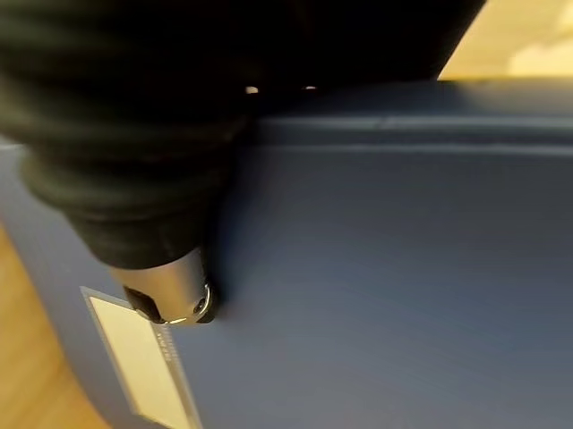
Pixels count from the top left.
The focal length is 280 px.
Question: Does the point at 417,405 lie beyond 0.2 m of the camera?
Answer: No

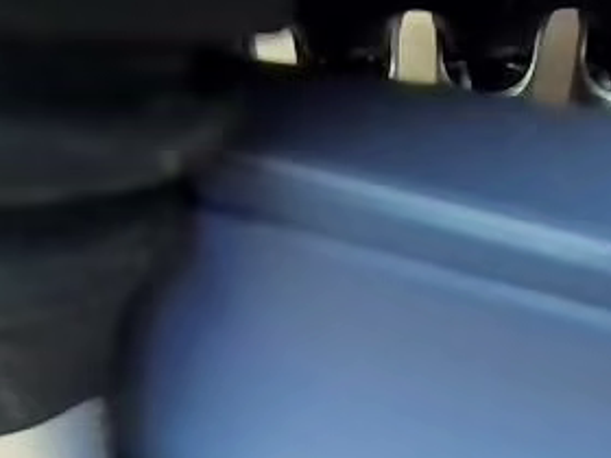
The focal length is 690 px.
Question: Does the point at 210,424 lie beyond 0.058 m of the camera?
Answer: Yes

